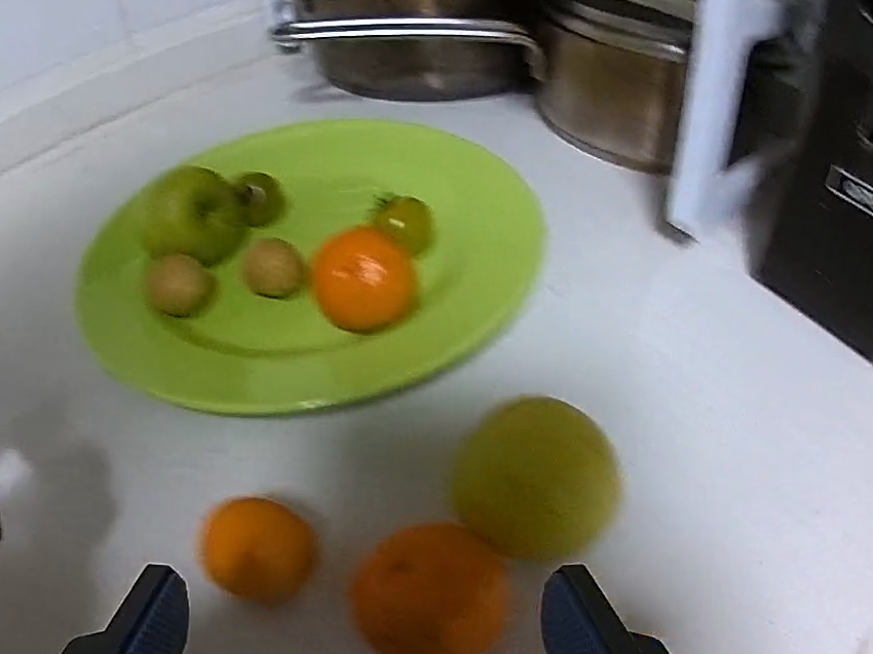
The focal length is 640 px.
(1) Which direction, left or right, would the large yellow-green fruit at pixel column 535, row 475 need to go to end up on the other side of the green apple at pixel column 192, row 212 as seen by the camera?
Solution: left
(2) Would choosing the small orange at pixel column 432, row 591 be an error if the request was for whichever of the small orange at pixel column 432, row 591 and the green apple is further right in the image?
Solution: no
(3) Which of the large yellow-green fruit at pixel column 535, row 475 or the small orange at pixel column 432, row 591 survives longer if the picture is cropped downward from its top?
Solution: the small orange
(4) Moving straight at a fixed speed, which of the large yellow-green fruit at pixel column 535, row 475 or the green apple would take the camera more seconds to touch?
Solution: the green apple
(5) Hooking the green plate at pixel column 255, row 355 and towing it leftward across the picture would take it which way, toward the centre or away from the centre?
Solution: away from the centre
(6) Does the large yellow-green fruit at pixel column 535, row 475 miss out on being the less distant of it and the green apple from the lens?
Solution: no
